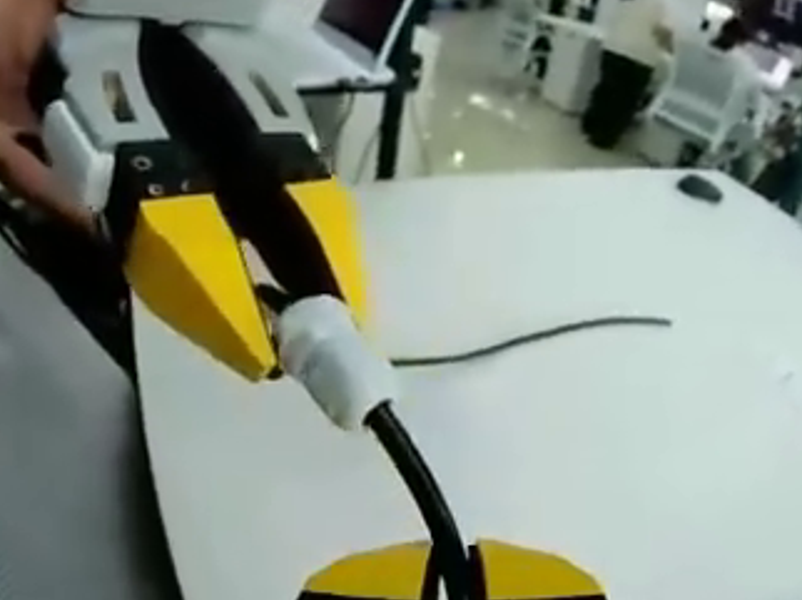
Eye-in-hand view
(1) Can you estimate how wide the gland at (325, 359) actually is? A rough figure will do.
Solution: About 2 cm
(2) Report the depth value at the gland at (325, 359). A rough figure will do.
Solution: About 12 cm
